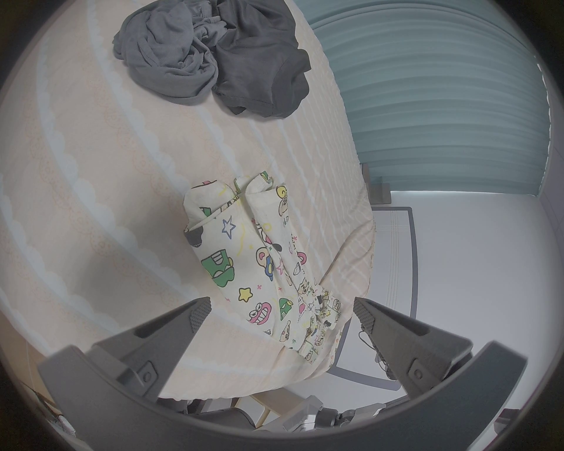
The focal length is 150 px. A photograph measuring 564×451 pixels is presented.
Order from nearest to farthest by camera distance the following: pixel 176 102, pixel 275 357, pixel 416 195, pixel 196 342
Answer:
pixel 176 102 < pixel 196 342 < pixel 275 357 < pixel 416 195

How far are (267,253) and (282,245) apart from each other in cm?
2.4

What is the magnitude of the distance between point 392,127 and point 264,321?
1.637 m

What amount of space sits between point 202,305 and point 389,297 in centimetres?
118.6

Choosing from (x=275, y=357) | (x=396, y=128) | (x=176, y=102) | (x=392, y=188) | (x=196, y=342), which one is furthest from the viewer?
(x=392, y=188)

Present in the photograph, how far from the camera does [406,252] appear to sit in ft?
3.226

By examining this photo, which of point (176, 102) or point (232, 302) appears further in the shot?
point (232, 302)

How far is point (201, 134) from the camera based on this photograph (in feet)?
0.508

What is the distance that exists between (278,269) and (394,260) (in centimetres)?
118.6

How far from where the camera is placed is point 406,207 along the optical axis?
48.69 inches

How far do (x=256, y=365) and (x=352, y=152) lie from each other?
116.6 centimetres

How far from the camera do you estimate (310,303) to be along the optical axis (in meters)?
0.346

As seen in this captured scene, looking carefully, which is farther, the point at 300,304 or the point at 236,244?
the point at 300,304

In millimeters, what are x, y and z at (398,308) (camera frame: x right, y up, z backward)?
(768, -543, -772)

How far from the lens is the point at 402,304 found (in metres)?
0.768

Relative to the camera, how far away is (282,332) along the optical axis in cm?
26.5

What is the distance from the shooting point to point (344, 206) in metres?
0.665

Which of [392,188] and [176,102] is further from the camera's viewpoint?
[392,188]

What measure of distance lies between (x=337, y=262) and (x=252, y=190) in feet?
1.573

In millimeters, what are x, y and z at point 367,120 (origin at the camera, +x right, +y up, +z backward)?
(763, 938, -1081)

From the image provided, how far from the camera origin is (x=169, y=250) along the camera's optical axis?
133 mm

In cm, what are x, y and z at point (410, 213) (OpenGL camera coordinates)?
(122.6, 11.6, -117.9)

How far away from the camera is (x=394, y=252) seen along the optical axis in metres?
1.040
